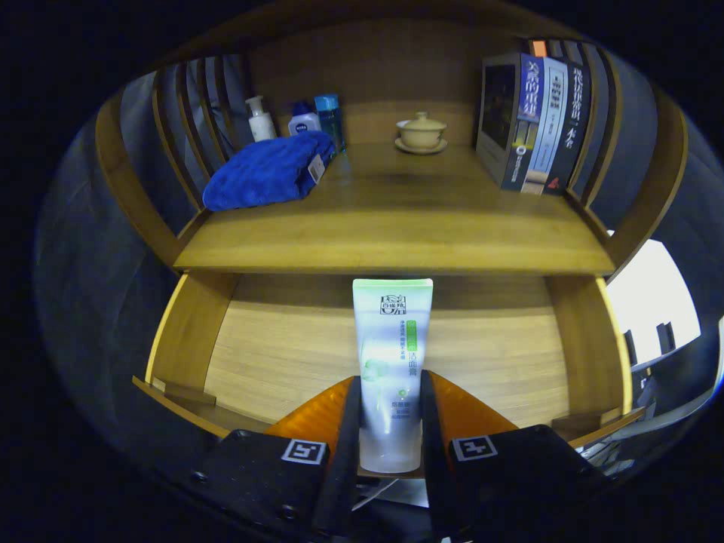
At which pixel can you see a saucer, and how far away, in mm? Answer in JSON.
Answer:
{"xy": [416, 151], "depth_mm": 388}

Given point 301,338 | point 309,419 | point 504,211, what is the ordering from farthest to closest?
1. point 301,338
2. point 504,211
3. point 309,419

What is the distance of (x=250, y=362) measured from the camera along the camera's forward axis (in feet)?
1.028

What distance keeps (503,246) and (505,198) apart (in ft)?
0.381

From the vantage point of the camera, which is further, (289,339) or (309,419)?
(289,339)

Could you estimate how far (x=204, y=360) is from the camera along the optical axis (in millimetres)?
299

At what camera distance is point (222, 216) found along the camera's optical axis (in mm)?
337

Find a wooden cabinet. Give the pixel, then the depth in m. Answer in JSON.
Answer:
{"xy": [392, 241], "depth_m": 0.253}

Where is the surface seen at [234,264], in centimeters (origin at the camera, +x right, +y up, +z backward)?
(-14.9, 1.1, -26.2)

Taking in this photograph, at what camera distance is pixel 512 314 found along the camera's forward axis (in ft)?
0.989

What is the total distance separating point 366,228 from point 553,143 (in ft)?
0.950

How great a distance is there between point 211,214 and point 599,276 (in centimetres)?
57.0

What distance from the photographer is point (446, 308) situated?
0.324m

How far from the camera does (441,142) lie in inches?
14.98

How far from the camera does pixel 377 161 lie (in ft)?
1.279

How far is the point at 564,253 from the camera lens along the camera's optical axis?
0.213 m

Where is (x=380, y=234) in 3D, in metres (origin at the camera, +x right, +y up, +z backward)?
(0.019, 0.046, -0.262)

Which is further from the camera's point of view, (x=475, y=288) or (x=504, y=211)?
(x=475, y=288)

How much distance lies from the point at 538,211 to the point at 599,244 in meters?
0.106

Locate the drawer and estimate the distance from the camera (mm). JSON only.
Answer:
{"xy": [278, 355], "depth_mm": 318}

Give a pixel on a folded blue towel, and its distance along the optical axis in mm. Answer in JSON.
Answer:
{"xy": [268, 171], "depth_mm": 296}
